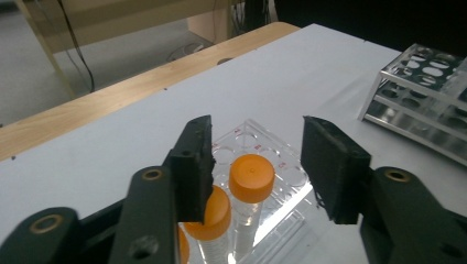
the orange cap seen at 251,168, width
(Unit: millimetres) Approx. 19 millimetres
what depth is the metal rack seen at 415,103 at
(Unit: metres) Approx. 0.27 metres
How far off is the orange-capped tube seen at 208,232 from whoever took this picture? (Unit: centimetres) Approx. 9 centimetres
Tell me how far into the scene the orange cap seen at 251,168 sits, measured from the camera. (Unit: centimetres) Approx. 11 centimetres
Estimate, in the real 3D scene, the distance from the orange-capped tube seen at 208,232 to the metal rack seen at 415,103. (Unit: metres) Approx. 0.29 metres
